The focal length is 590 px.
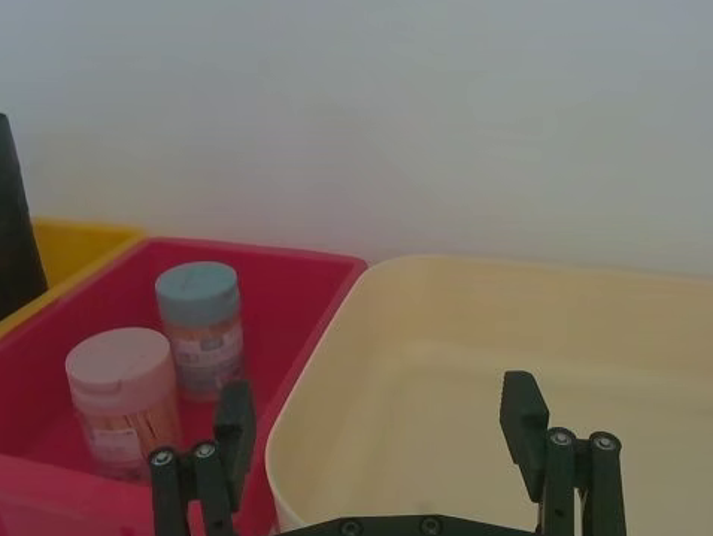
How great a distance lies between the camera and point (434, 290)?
15.96 inches

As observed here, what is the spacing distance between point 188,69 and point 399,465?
0.320 m

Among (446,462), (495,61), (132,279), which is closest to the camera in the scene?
(446,462)

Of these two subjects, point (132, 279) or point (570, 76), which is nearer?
point (570, 76)

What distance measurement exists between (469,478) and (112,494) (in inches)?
7.50

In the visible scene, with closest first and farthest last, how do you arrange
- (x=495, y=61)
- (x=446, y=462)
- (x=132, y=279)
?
(x=446, y=462) < (x=495, y=61) < (x=132, y=279)

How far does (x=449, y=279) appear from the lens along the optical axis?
401 millimetres

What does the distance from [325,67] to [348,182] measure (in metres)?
0.083

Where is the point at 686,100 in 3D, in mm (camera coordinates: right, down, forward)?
(200, -101, 356)

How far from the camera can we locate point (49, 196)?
1.730ft

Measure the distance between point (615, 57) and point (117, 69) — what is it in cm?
35.9

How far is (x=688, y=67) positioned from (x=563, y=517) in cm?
31.8

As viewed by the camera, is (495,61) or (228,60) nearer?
(495,61)

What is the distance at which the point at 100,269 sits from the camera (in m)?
0.402

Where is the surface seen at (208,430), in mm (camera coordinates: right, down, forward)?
(-90, 98, 351)

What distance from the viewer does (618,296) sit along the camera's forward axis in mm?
378

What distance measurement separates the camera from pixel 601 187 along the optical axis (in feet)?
1.276

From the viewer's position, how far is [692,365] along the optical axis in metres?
0.379

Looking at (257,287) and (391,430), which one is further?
(257,287)

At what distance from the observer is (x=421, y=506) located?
1.015 feet

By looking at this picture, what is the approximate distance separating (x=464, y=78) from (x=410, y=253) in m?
0.132

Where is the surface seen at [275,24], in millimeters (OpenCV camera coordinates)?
(-56, -168, 408)

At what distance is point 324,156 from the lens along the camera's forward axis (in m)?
0.438
